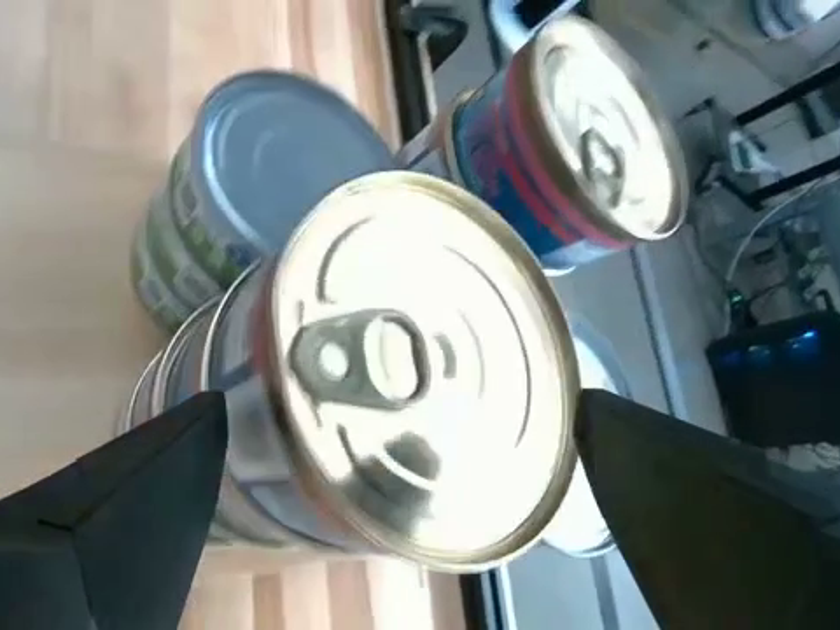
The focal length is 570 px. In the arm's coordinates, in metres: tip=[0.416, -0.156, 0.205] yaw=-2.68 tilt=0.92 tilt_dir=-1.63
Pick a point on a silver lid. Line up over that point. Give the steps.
Silver lid: pixel (424, 350)
Spot straight below the gripper: (399, 418)
Gap right in the picture: about 0.006 m
Gap up in the picture: about 0.014 m
Picture right, in the arm's axes = (cos(yaw), sin(yaw)) = (cos(-2.68), sin(-2.68)) = (-0.895, -0.445)
Picture up, in the arm's axes = (-sin(yaw), cos(yaw)) = (0.445, -0.895)
Move = gap right * picture right + gap up * picture up = 0.006 * (-0.895, -0.445) + 0.014 * (0.445, -0.895) = (0.001, -0.015) m
Target = tip + move = (0.416, -0.156) + (0.001, -0.015) = (0.417, -0.171) m
Distance to move = sqrt(0.001^2 + (-0.015)^2) = 0.015 m
Already lined up (within 0.02 m)? 0.015 < 0.02, so yes
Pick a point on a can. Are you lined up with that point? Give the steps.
Can: pixel (567, 151)
Spot straight below the gripper: (399, 418)
Gap right in the picture: about 0.070 m
Gap up in the picture: about 0.095 m
Picture right, in the arm's axes = (cos(yaw), sin(yaw)) = (cos(-2.68), sin(-2.68)) = (-0.895, -0.445)
Picture up, in the arm's axes = (-sin(yaw), cos(yaw)) = (0.445, -0.895)
Move = gap right * picture right + gap up * picture up = 0.070 * (-0.895, -0.445) + 0.095 * (0.445, -0.895) = (-0.020, -0.116) m
Target = tip + move = (0.416, -0.156) + (-0.020, -0.116) = (0.396, -0.272) m
Distance to move = sqrt((-0.020)^2 + (-0.116)^2) = 0.118 m
Lined up (within 0.02 m)? 0.118 >= 0.02, so no
